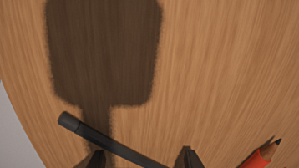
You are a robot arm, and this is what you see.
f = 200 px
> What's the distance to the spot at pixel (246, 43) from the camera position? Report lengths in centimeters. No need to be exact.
about 8 centimeters
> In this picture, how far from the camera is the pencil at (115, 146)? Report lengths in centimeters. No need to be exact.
about 11 centimeters
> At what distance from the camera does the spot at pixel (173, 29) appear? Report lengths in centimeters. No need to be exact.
about 8 centimeters
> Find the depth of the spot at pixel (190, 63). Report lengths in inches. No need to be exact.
about 3 inches
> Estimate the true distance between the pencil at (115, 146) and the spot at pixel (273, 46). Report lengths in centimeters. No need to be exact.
about 10 centimeters
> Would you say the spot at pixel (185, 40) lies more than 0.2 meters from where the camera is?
nope
